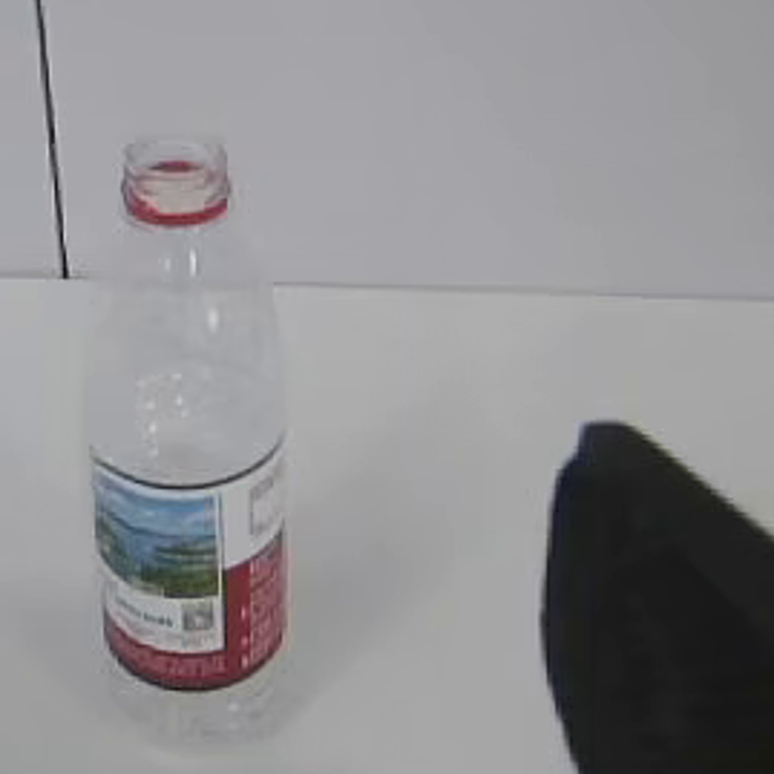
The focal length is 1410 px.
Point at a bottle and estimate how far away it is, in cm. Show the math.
Position in the image: (185, 366)
Endpoints: (90, 440), (283, 440)
Size in the image = 283 - 90 = 193 px
Physical size ≈ 5.8 cm
Distance from the camera = focal length · physical size / size in the image = 1410 · 5.8 / 193 = 42.4 cm
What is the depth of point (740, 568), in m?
0.089
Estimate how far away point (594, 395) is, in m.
0.632
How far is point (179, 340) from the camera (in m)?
0.402
